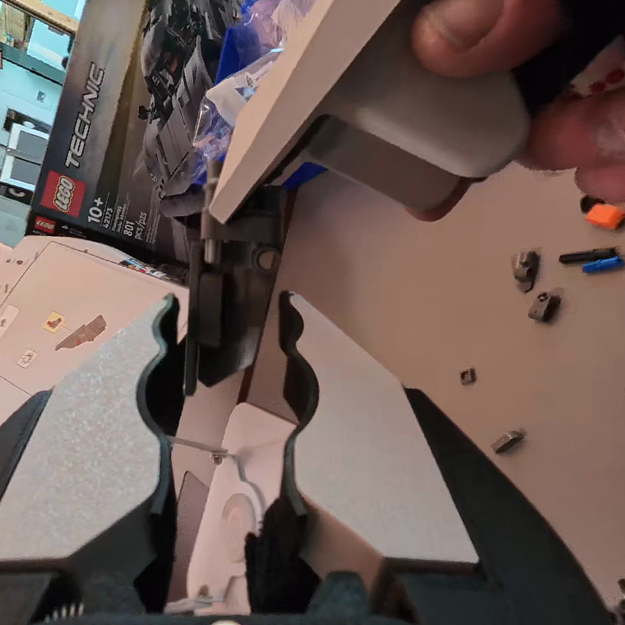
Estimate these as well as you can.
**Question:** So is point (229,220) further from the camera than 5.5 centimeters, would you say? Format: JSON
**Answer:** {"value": true}

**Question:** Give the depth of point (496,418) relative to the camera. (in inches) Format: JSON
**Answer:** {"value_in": 10.5}

